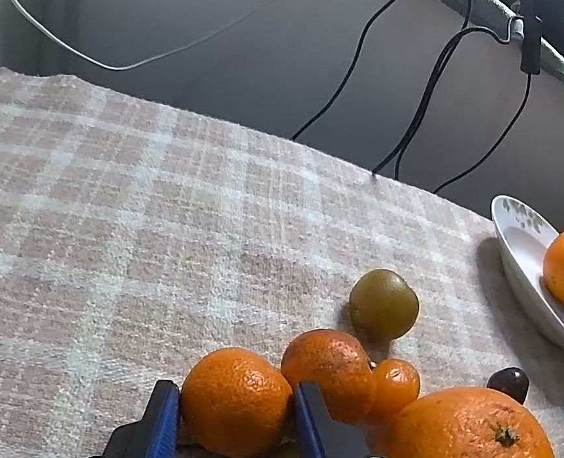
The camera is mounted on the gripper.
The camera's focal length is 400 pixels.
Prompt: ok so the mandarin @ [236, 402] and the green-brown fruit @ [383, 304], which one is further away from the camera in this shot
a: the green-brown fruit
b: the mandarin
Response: a

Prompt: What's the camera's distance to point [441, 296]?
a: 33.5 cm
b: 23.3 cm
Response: b

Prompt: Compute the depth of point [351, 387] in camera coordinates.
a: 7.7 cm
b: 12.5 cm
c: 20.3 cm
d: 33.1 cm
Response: b

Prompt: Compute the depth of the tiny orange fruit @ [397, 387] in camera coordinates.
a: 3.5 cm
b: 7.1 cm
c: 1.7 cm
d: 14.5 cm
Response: d

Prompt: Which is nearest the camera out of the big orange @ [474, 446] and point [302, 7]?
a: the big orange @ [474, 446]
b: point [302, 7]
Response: a

